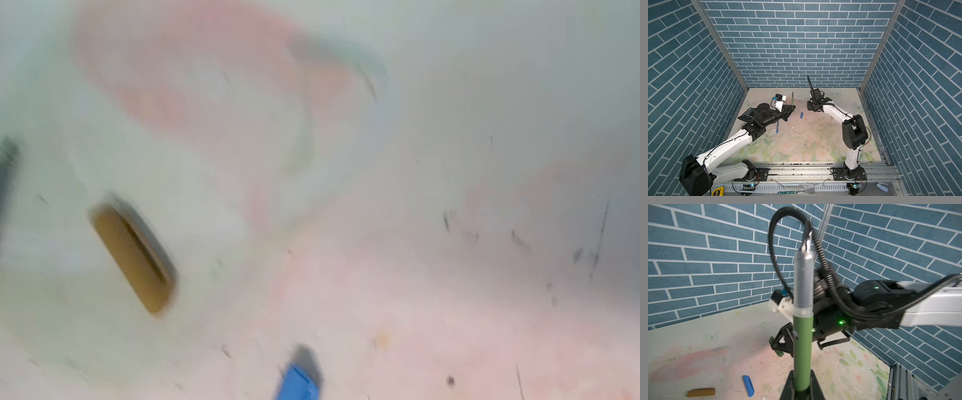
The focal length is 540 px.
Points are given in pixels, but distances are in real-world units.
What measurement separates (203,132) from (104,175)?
5.9cm

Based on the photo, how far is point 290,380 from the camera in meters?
0.219

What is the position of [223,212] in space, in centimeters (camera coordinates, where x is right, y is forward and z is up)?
(-4.4, 26.5, -0.7)

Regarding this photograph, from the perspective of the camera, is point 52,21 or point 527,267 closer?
point 527,267

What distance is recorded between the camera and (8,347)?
0.285 meters

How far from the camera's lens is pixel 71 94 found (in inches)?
12.42

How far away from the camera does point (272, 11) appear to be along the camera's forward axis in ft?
0.940

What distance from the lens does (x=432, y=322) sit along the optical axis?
0.217 m

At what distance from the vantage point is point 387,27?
0.262 meters

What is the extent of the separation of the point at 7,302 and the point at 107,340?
0.218 ft

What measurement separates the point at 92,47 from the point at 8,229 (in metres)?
0.102

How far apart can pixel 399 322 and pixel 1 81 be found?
26.5cm

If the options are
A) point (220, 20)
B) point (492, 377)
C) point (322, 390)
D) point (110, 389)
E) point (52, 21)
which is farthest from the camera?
point (52, 21)

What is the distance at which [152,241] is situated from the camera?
0.896 ft

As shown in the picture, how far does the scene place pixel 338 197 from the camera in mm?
247

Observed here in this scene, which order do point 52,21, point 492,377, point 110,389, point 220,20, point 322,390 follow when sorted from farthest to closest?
point 52,21
point 220,20
point 110,389
point 322,390
point 492,377

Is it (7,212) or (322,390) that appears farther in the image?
(7,212)

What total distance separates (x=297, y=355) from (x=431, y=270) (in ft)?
0.223

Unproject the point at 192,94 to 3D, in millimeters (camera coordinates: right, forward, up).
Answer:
(-62, 289, 46)

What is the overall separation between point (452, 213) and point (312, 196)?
0.064 metres

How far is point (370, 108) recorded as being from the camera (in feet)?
0.833

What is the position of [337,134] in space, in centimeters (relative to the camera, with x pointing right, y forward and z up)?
(1.0, 25.6, 2.6)
